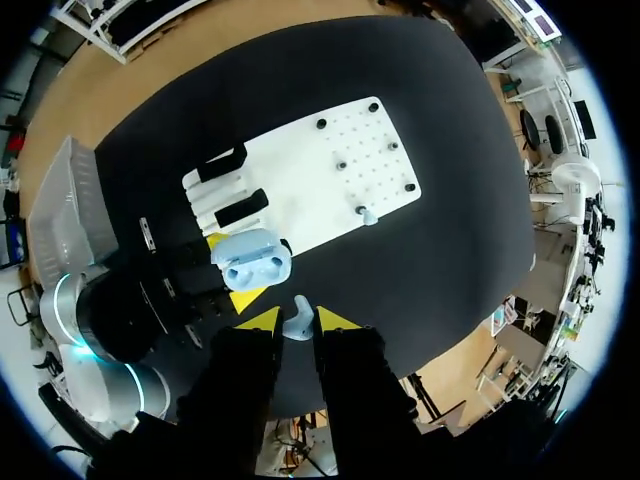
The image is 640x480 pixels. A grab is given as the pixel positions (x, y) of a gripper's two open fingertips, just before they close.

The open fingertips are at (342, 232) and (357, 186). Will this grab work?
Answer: No

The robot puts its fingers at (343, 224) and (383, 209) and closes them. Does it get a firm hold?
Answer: Yes

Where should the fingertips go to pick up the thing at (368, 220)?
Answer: [[349, 216], [377, 211]]

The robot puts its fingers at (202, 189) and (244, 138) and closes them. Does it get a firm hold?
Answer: Yes

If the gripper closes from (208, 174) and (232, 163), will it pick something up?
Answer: No

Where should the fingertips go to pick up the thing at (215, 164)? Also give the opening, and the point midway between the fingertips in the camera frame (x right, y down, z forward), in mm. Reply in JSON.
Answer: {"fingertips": [[221, 151], [231, 181]], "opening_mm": 42, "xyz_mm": [-100, -84, 239]}

